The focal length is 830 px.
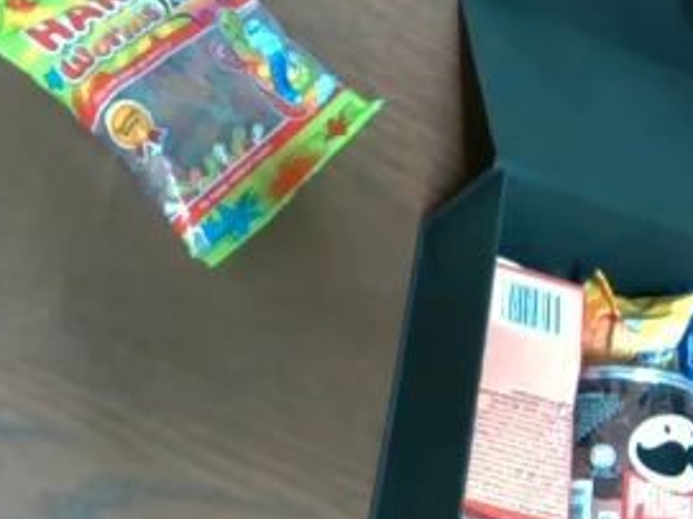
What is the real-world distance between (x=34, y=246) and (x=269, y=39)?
0.17 meters

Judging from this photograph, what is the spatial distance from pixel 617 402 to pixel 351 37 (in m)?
0.25

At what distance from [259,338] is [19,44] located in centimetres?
19.4

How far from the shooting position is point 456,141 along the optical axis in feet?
1.66

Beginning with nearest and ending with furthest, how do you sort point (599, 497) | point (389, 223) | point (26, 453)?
point (26, 453)
point (599, 497)
point (389, 223)

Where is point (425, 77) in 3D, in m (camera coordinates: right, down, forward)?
(0.043, -0.107, 0.512)

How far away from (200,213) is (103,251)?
0.05 metres

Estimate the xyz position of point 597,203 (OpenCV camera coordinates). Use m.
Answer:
(0.115, -0.026, 0.426)

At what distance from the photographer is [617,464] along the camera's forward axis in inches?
15.93

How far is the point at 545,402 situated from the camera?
1.344 ft

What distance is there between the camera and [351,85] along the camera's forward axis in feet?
1.61

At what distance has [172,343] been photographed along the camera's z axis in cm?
40.7

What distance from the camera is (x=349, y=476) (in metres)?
0.42

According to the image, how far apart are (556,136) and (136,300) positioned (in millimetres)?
228

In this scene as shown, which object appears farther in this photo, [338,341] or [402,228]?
[402,228]

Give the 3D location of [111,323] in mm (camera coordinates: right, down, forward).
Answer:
(-117, 32, 398)

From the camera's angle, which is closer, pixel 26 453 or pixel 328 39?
pixel 26 453

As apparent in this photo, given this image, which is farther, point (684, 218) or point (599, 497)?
point (684, 218)

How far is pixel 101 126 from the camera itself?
1.316 ft

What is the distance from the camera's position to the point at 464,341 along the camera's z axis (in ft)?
1.31

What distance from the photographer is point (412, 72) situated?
510 millimetres

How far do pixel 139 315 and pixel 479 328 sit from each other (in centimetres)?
16.1

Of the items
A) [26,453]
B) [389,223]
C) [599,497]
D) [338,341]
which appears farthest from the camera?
[389,223]
